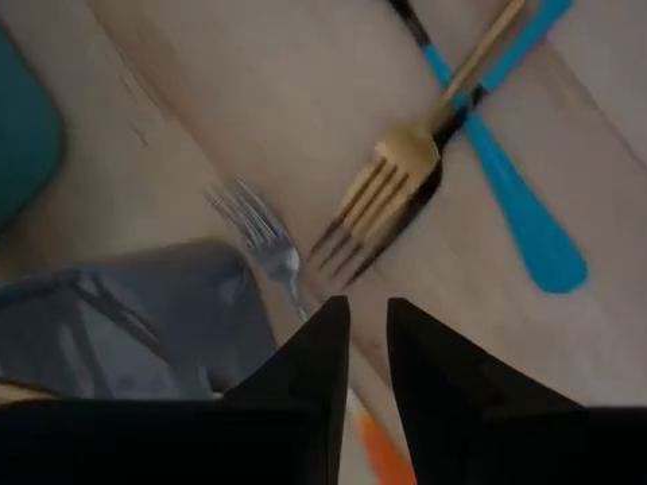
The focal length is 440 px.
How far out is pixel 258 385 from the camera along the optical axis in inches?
2.48

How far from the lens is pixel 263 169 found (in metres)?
0.195

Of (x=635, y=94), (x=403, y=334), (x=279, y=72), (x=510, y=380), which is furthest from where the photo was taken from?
(x=279, y=72)

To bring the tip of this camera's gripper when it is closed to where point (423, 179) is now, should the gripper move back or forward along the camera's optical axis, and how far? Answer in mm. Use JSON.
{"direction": "forward", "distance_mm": 64}

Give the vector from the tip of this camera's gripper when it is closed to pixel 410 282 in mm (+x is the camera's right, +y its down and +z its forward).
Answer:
(24, -3, 76)

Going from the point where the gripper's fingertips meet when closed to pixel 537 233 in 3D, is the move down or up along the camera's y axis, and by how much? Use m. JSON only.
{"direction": "up", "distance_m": 0.023}

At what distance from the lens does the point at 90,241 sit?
0.738 feet

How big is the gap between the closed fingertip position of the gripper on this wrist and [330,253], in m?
0.086

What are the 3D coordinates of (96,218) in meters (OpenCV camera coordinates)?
(-0.114, -0.012, 0.222)

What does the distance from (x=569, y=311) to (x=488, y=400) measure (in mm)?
136

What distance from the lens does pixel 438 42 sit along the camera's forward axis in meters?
0.168

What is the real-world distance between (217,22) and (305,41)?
0.041m

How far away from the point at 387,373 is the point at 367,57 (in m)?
0.136

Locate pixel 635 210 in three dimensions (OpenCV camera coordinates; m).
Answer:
(0.117, -0.012, 0.160)

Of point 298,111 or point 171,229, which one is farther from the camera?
point 171,229

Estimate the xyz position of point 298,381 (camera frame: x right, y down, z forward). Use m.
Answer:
(-0.004, 0.021, 0.064)

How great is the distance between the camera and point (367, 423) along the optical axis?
199mm

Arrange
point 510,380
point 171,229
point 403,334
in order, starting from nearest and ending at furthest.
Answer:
point 510,380, point 403,334, point 171,229

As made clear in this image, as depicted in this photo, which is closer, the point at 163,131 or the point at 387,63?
the point at 387,63

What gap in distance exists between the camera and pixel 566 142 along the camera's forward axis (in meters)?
0.162

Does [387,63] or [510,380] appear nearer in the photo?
[510,380]

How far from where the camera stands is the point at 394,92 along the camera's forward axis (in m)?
0.176

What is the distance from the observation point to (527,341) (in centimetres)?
17.7

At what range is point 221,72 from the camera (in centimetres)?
19.3

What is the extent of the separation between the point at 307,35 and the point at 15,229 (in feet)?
0.609

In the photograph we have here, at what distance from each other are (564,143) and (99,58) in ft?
0.683
